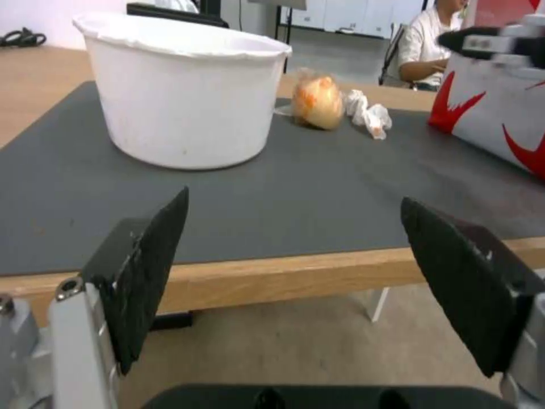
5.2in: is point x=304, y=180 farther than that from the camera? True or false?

True

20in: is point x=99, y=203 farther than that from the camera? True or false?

False

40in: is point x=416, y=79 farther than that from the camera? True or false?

True

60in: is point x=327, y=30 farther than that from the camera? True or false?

True

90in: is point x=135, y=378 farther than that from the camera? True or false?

False

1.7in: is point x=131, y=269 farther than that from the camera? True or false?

True

